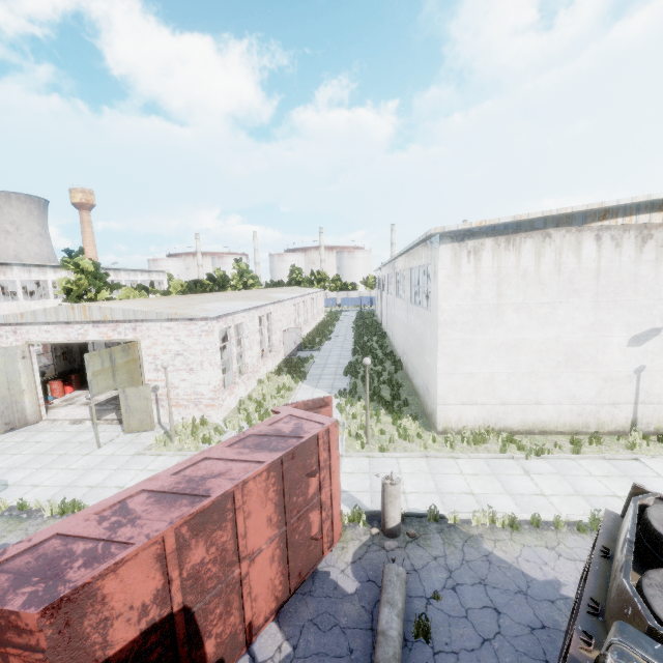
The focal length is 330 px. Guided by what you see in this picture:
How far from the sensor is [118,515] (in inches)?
189

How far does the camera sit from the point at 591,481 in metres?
10.2

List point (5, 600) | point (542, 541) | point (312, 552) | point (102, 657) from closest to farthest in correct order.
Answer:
point (5, 600), point (102, 657), point (312, 552), point (542, 541)

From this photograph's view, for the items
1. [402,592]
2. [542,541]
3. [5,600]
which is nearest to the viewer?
[5,600]

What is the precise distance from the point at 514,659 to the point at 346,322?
46.6m

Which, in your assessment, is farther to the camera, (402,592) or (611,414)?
(611,414)

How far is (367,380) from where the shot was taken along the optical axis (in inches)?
496

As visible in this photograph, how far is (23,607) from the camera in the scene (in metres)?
3.40

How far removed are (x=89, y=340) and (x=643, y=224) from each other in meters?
23.1

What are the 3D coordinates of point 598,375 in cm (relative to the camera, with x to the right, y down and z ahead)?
(1023, 169, 1271)

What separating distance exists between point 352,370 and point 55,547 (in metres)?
19.6

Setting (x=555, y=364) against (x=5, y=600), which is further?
(x=555, y=364)

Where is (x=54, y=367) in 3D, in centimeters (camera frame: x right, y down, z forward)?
(-1735, 224, 2075)

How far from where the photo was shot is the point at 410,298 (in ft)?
64.7

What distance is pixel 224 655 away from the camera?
5426 millimetres

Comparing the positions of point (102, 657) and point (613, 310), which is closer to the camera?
point (102, 657)

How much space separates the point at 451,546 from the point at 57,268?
5598cm

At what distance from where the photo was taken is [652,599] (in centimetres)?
363

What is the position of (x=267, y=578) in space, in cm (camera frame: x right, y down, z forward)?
(-119, 461, 618)

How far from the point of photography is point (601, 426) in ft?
42.6

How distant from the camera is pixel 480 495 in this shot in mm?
9688

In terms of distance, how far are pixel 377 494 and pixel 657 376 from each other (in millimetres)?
11691

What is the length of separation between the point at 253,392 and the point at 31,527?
11.5 m
